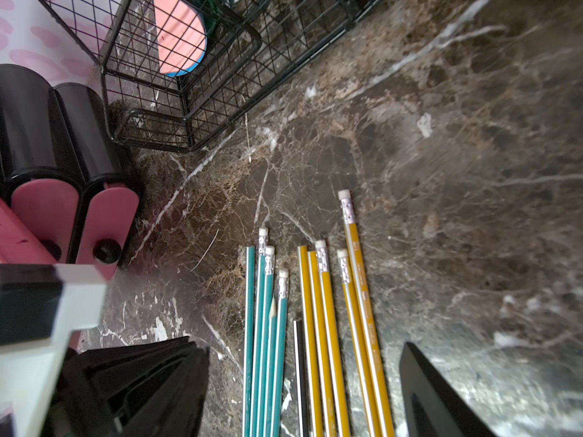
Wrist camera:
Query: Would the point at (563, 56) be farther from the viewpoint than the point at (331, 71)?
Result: No.
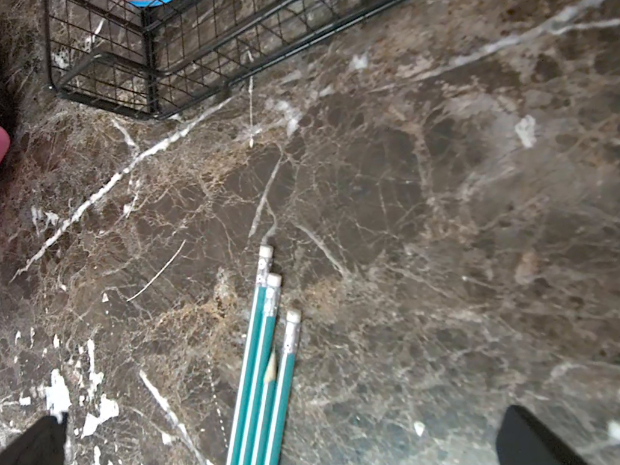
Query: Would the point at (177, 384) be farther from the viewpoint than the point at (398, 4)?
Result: Yes.
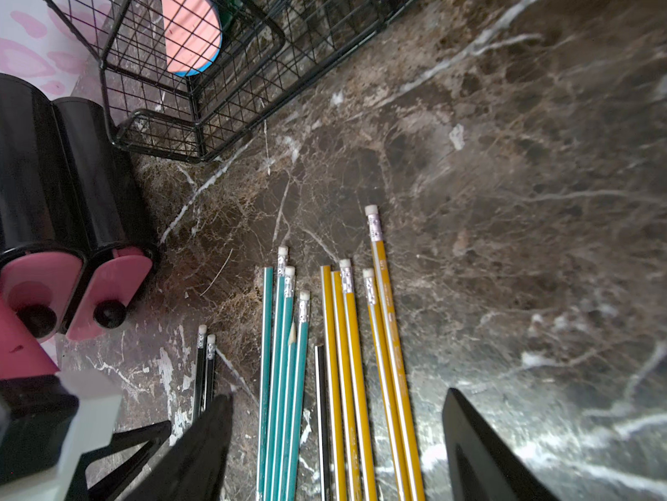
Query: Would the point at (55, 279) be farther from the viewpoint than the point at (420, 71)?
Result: Yes.
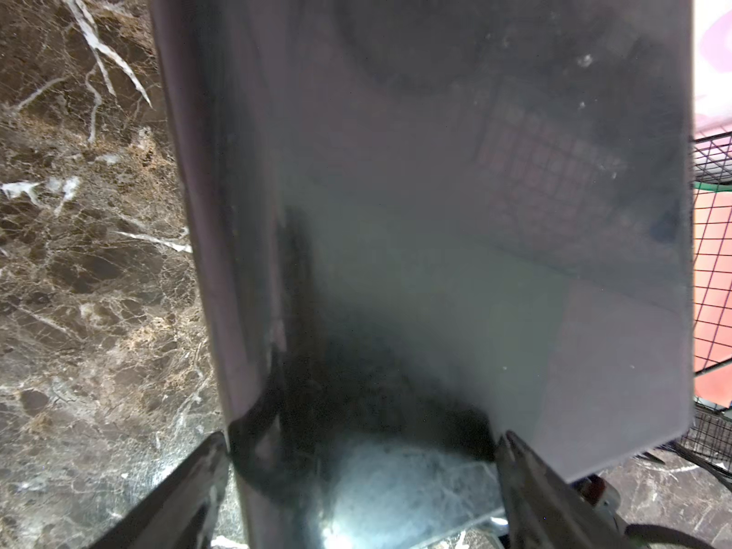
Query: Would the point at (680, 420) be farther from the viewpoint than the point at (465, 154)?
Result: Yes.
